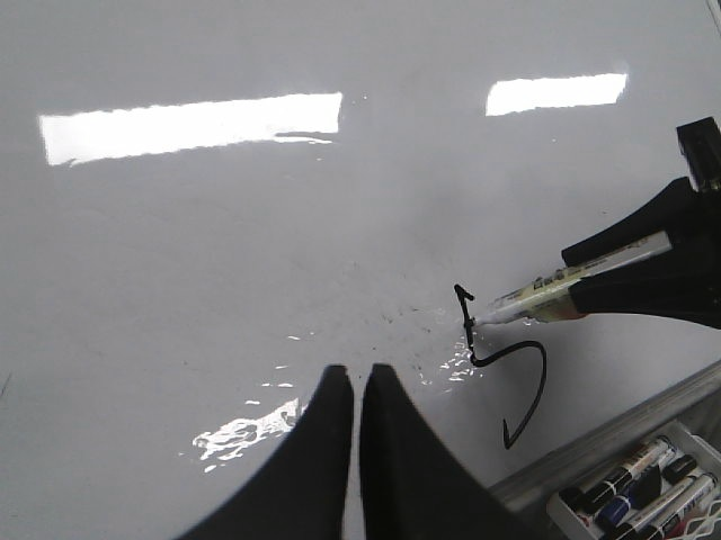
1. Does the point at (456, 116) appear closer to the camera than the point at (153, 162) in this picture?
Nope
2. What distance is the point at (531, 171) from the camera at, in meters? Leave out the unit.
0.404
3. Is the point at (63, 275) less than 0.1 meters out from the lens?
Nope
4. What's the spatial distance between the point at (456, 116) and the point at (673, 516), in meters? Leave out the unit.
0.411
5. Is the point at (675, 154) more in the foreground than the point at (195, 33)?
Nope
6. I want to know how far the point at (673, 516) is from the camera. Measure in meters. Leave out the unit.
0.500
